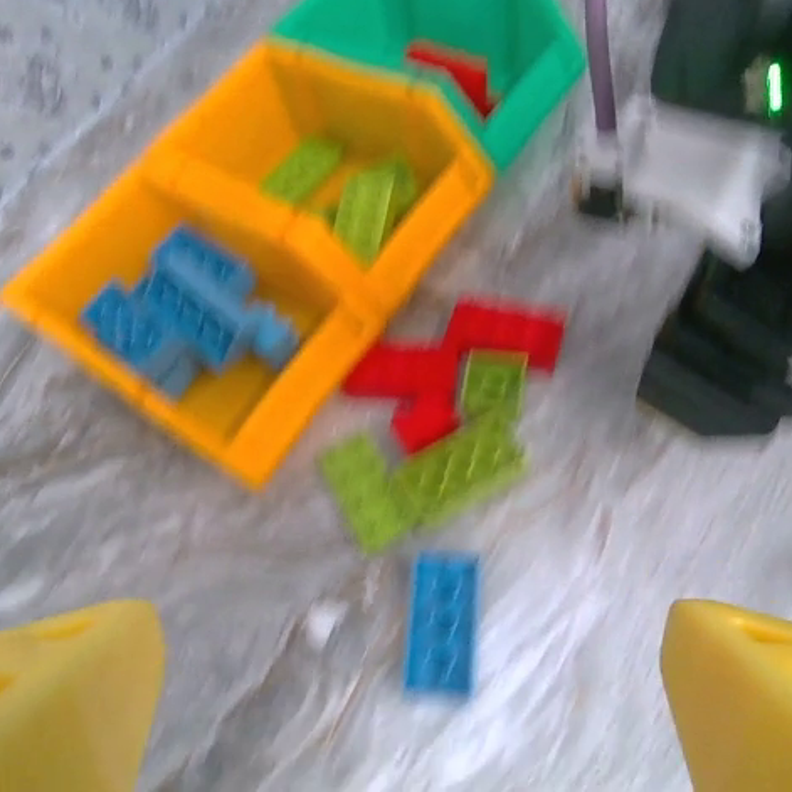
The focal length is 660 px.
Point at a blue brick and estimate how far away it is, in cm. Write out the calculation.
Pixel: (189, 258)
Endpoints: (163, 244), (249, 293)
Size in the image = sqrt((249 - 163)**2 + (293 - 244)**2) = 99 px
Physical size ~ 6.3 cm
Depth = focal length * physical size / size in the image = 660 * 6.3 / 99 = 42.0 cm
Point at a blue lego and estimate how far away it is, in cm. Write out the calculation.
Pixel: (444, 607)
Endpoints: (437, 693), (449, 554)
Size in the image = sqrt((449 - 437)**2 + (693 - 554)**2) = 140 px
Physical size ~ 6.2 cm
Depth = focal length * physical size / size in the image = 660 * 6.2 / 140 = 29.2 cm
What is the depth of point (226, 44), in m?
0.57
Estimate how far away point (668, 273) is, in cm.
39.8
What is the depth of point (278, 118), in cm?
46.8
